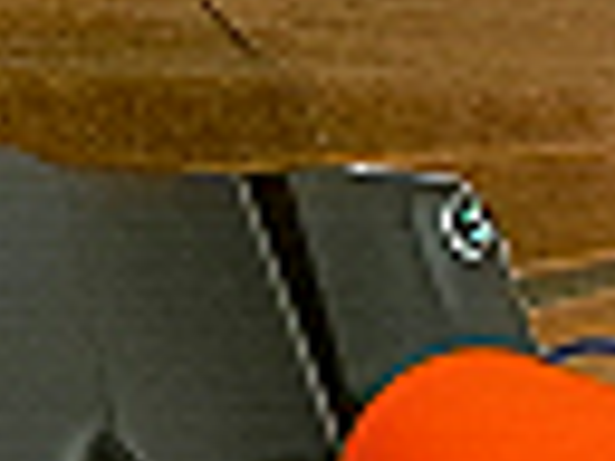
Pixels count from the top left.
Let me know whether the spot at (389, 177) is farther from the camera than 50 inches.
No
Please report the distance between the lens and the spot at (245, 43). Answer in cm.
Close to 89.5 centimetres.
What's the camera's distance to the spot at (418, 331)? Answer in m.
I'd say 0.706 metres.
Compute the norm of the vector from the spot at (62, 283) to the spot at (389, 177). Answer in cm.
About 33.4 centimetres apart.
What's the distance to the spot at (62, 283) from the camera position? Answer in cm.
The camera is 52.6 centimetres from the spot at (62, 283).
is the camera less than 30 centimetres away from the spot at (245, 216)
No
